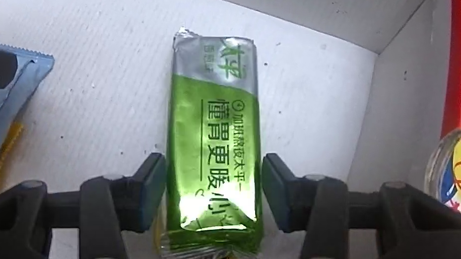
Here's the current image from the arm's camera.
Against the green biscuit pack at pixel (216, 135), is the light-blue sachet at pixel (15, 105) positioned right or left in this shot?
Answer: Left
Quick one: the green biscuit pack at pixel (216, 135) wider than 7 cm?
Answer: No
